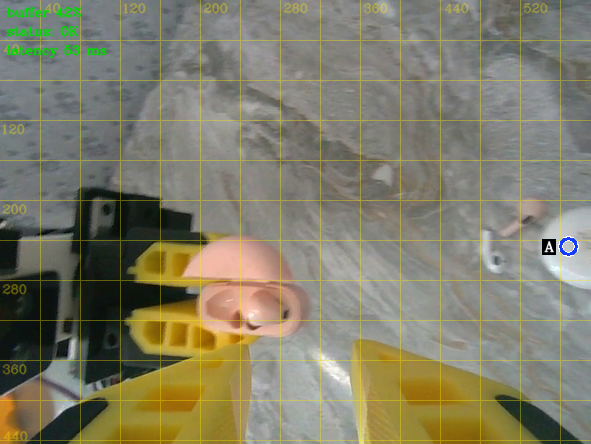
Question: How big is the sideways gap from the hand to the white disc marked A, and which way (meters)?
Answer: right: 0.161

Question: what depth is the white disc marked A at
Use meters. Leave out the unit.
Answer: 0.213

